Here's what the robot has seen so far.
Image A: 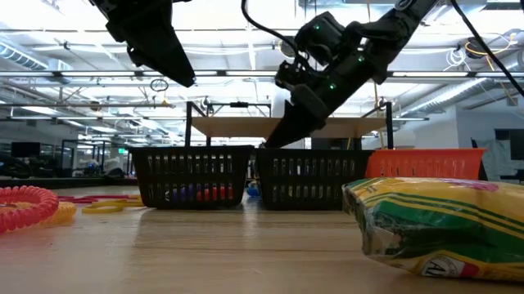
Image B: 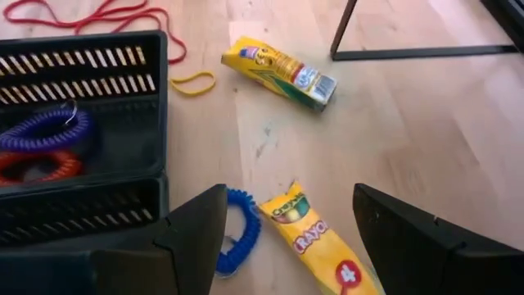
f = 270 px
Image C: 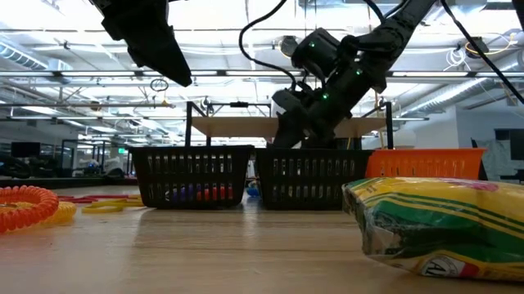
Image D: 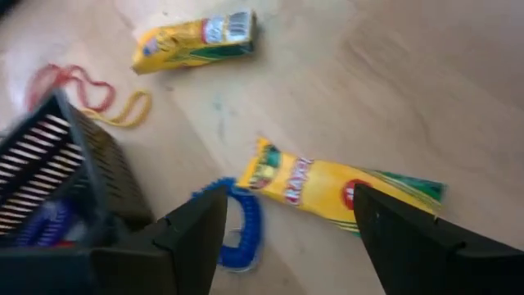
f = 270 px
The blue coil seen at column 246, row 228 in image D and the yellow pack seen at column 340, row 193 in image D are 2 inches apart.
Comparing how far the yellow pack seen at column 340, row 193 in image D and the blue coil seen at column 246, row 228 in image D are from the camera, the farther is the blue coil.
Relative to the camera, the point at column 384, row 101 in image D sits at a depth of 6 inches.
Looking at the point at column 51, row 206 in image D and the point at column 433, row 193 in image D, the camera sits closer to the point at column 433, row 193 in image D.
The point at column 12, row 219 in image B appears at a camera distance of 6 inches.
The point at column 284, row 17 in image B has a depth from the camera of 11 inches.
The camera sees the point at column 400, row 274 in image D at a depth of 3 inches.
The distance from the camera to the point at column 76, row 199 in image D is 8 inches.
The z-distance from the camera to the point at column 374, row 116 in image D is 6 inches.
